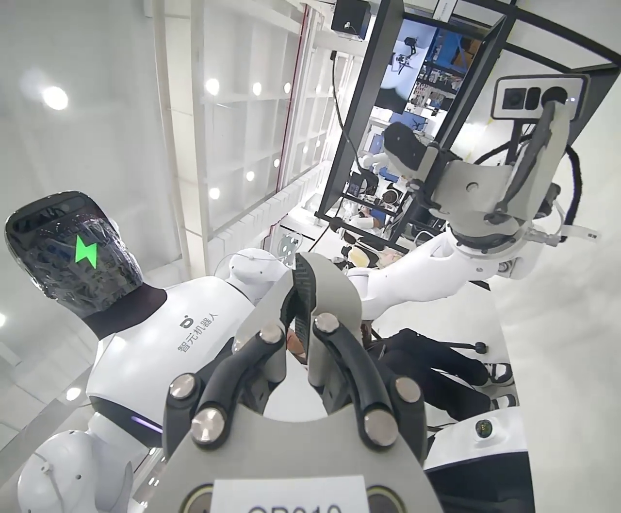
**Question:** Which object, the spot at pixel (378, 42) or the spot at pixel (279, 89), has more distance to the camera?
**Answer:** the spot at pixel (279, 89)

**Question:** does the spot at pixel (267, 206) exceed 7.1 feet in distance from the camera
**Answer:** yes

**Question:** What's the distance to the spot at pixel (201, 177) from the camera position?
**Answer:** 10.1 feet

